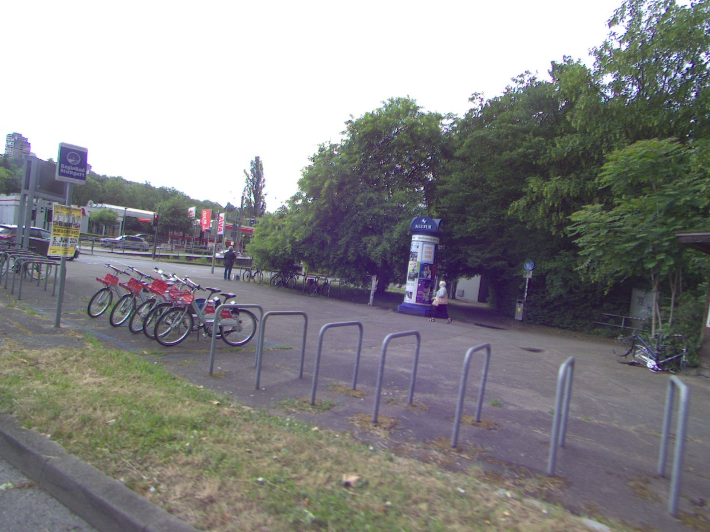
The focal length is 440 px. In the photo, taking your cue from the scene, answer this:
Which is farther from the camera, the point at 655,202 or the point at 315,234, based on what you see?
the point at 315,234

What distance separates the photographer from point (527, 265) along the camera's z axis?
19365 millimetres

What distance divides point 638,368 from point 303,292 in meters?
15.8

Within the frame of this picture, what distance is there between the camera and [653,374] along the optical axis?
9112 mm

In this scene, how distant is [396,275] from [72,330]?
87.4 ft

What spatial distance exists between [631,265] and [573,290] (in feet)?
32.2

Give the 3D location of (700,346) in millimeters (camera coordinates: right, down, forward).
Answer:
(7209, 1606, 9208)

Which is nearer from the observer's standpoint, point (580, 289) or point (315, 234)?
point (580, 289)

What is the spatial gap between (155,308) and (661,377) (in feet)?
31.7

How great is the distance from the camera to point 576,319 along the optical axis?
62.8 ft

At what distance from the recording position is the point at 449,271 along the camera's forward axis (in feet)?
97.0

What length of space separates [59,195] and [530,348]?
1717 cm

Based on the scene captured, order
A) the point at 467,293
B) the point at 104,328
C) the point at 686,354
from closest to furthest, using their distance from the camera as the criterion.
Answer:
the point at 104,328 < the point at 686,354 < the point at 467,293

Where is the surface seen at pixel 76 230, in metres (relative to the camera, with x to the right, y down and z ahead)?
(-4.89, -0.60, 7.63)

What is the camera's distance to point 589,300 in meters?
18.8

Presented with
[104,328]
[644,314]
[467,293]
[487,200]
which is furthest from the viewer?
[467,293]

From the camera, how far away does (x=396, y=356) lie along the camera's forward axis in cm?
803

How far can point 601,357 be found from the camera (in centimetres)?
1107

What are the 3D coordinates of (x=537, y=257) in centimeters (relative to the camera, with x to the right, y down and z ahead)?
(807, -37, 1950)

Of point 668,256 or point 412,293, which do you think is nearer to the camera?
point 668,256

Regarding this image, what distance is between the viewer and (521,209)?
17480 mm

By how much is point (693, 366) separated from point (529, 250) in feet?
36.7

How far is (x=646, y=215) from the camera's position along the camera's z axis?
1101cm
